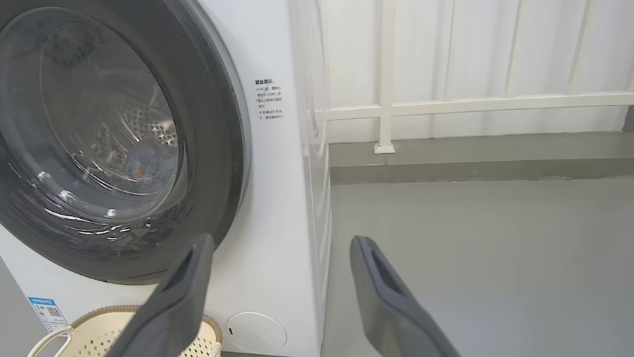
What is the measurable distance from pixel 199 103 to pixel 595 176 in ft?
4.200

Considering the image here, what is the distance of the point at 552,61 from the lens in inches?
44.90

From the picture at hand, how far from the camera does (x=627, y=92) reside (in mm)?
1133

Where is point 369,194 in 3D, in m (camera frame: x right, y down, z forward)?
(0.167, 0.052, 1.150)

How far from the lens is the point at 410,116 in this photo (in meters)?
1.278

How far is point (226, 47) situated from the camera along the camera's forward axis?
1.211 feet

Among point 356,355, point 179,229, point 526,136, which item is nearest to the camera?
point 179,229

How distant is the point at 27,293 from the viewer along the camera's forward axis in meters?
0.580

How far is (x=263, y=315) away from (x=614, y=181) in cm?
116.3

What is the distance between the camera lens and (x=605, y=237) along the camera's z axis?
87.4 centimetres

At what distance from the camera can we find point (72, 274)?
0.545 m

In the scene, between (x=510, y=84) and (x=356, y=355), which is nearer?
(x=356, y=355)

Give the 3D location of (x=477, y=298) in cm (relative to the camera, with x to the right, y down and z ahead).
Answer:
(31.5, 23.7, 71.8)

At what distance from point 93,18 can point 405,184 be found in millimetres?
1035

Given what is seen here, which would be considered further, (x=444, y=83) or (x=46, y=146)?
(x=444, y=83)

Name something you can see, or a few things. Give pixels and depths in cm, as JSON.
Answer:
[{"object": "white railing", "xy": [490, 104], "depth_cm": 116.1}]

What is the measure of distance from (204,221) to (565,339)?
2.080 ft

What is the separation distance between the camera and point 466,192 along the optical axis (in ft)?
3.739
